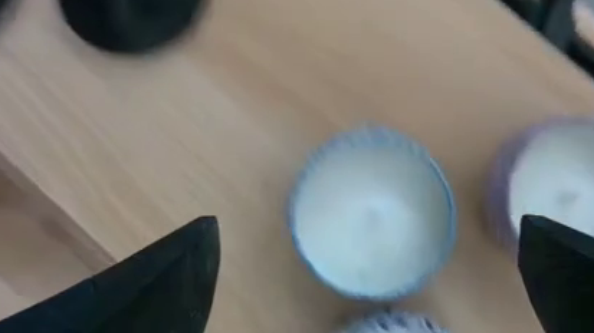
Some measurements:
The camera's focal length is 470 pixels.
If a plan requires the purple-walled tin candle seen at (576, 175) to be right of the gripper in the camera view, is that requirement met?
Yes
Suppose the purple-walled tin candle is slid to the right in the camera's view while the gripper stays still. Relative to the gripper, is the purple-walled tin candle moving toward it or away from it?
Away from it
